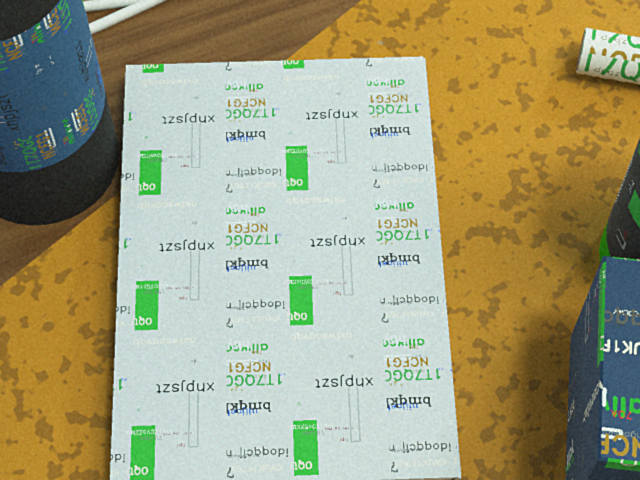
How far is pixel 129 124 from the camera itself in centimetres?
52.6

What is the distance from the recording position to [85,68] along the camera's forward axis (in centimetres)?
46.4

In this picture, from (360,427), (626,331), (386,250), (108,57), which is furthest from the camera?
(108,57)

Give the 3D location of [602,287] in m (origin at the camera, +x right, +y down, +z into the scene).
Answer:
(0.090, 0.015, 0.434)

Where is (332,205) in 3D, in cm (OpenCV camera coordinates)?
(0.5, -1.3, 50.9)

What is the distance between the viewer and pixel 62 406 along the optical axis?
1.590ft

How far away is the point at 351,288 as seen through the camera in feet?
1.62

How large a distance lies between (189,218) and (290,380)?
0.07 meters

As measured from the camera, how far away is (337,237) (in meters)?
0.50

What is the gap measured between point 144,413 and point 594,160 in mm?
201

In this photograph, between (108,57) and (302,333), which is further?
(108,57)

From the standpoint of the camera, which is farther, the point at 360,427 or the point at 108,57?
the point at 108,57

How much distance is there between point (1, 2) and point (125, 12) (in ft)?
0.52

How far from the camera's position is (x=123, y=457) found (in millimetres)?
463

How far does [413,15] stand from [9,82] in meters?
0.19

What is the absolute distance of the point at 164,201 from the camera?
20.06 inches

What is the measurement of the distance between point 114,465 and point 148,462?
0.038 ft

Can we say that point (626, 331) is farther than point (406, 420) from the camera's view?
No

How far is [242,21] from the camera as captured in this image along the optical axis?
564 millimetres

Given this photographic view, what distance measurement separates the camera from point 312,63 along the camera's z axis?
1.768 ft

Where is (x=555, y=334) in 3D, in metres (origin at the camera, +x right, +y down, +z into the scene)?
(0.086, 0.035, 0.498)

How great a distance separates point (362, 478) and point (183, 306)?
0.09 metres

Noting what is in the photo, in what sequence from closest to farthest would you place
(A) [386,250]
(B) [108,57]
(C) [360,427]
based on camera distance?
(C) [360,427], (A) [386,250], (B) [108,57]
